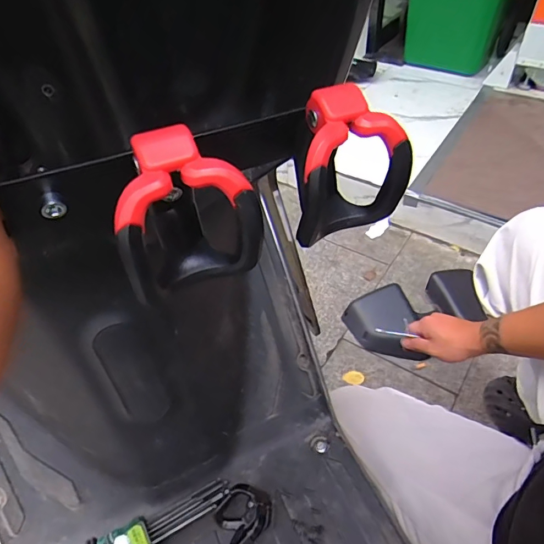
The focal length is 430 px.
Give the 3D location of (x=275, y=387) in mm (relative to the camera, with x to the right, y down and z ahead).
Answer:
(5, 156, 589)

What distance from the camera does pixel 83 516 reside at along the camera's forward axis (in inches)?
20.69

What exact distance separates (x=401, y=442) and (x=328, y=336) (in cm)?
52.5

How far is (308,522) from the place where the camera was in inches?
20.13

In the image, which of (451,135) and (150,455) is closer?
(150,455)

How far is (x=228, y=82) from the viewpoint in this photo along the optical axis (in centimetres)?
30.1

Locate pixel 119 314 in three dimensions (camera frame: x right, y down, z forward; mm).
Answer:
(-136, 38, 396)

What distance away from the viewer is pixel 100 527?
53.0 cm

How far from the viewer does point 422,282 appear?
1.234 m

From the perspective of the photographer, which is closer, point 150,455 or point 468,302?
point 150,455

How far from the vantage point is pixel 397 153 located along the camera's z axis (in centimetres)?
19.5

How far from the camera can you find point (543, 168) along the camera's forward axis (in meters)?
1.430

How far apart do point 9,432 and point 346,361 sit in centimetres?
74.8

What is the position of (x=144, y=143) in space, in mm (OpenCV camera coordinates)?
(-47, -47, 163)

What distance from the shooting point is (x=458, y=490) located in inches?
21.31

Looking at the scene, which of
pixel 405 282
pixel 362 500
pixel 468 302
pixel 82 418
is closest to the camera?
pixel 82 418

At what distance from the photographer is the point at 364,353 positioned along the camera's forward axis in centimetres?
108.5

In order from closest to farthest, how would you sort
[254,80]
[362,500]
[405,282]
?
1. [254,80]
2. [362,500]
3. [405,282]

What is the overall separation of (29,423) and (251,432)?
0.260 m

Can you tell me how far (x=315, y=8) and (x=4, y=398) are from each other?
50.0cm

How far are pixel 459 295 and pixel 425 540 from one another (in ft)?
2.357

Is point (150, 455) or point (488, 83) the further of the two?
point (488, 83)

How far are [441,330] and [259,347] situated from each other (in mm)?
318
